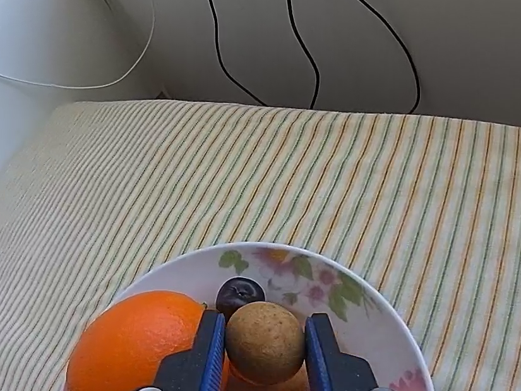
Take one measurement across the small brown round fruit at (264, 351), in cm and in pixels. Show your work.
Physical size ≈ 2.5 cm
Endpoints: (264, 302), (264, 384)
Size in the image = 384 - 302 = 82 px
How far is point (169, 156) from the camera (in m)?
0.291
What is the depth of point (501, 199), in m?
0.177
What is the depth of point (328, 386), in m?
0.083
